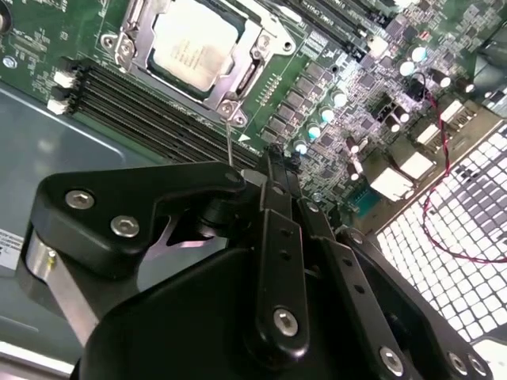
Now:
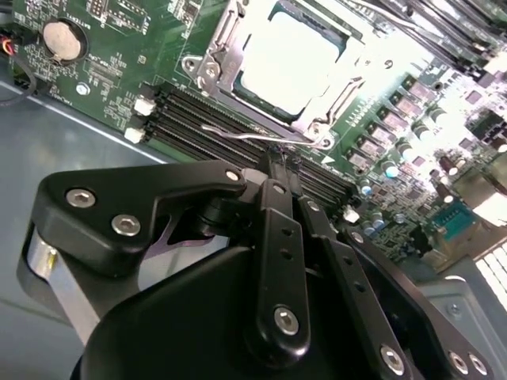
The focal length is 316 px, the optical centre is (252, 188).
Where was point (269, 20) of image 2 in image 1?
[174, 1]
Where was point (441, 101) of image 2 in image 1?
[340, 83]
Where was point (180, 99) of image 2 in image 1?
[101, 75]
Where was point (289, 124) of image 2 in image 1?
[202, 101]
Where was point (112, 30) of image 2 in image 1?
[33, 6]
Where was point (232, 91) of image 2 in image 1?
[147, 68]
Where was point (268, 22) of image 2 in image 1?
[172, 3]
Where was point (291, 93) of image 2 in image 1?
[201, 71]
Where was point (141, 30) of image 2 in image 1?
[60, 7]
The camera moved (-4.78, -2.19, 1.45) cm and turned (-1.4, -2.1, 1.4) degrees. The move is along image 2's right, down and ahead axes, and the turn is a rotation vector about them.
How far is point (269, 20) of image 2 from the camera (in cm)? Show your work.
Same point in image 1: (174, 1)
Lens distortion: small
With the camera's turn undone = (174, 1) rotated by (1.4, 2.1, -1.4) degrees = (180, -6)
Parallax in x = 180 - 269 = -89 px
Pixels from centre = 180 - 252 = -72 px
Depth = (focal length * move right - pixels from centre * move ahead) / parallax = (316 * (-4.78) - (-72) * 1.45) / (-89) = (-1510.48 - (-104.4)) / (-89) = -1406.08 / (-89) = 15.8 cm
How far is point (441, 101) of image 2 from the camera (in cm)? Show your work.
Same point in image 1: (340, 83)
Lens distortion: small
With the camera's turn undone = (340, 83) rotated by (1.4, 2.1, -1.4) degrees = (351, 71)
Parallax in x = 351 - 441 = -90 px
Pixels from centre = 351 - 252 = 99 px
Depth = (focal length * move right - pixels from centre * move ahead) / parallax = (316 * (-4.78) - 99 * 1.45) / (-90) = (-1510.48 - 143.55) / (-90) = -1654.03 / (-90) = 18.4 cm
